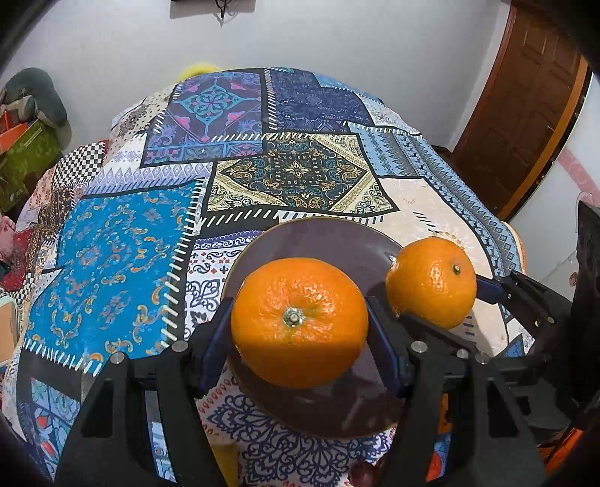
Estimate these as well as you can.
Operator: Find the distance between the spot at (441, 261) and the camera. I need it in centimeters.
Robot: 12.2cm
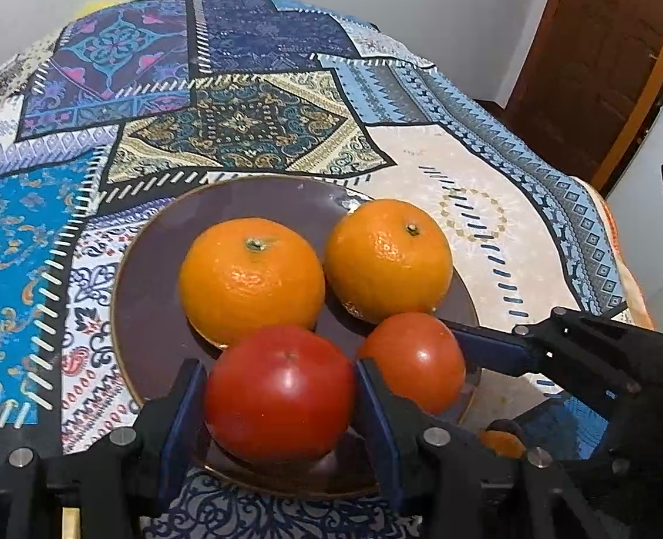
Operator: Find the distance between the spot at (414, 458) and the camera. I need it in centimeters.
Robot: 7.4cm
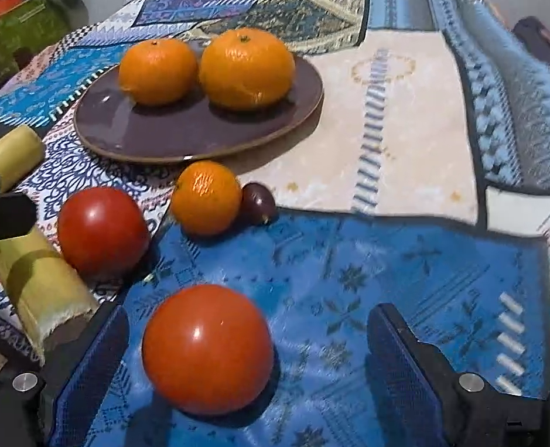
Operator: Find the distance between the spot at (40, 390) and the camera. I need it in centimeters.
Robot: 6.2cm
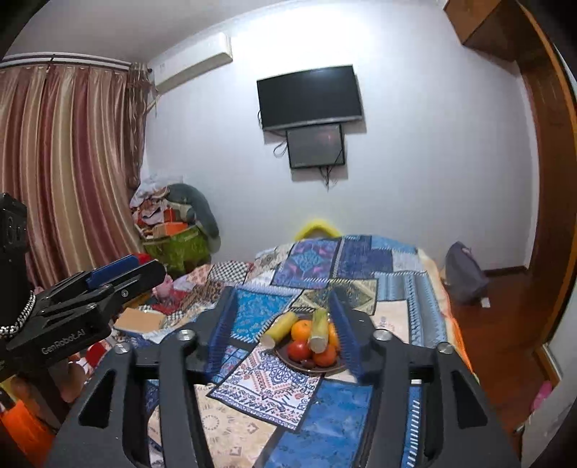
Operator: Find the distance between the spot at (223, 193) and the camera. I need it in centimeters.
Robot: 182.5cm
